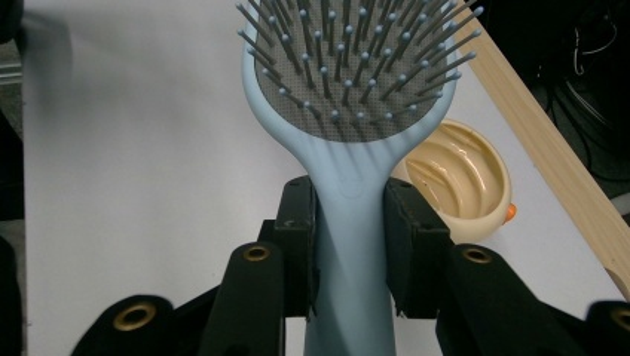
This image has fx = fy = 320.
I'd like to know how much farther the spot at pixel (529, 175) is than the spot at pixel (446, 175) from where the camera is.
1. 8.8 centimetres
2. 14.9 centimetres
1
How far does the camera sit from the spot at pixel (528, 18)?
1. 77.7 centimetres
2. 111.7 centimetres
2
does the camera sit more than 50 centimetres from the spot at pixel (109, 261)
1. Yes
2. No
2
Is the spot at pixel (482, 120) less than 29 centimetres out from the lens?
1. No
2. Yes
1
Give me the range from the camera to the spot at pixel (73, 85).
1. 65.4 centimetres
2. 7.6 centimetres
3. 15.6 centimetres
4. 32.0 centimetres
4
